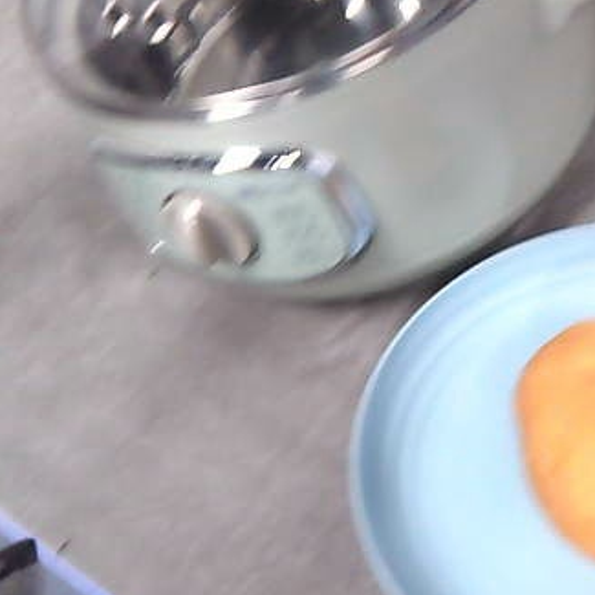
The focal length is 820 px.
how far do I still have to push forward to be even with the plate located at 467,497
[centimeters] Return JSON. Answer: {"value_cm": 18.2}
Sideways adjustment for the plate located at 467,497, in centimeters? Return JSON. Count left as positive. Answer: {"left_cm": -5.4}
